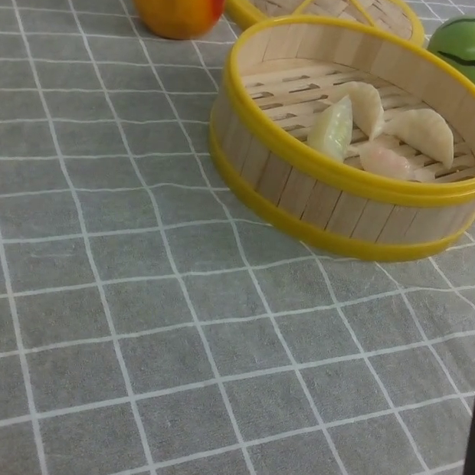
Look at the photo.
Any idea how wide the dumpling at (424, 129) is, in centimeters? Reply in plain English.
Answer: About 3 centimetres, judging by the image.
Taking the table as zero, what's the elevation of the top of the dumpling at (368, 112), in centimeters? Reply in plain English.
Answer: It reaches 6 centimetres.
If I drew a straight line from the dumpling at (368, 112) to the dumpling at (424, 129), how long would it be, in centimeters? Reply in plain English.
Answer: Looks like 5 centimetres.
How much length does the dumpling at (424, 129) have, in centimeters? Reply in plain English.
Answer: Probably 5 centimetres.
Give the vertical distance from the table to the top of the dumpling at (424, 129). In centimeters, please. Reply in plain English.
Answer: It reaches 7 centimetres.
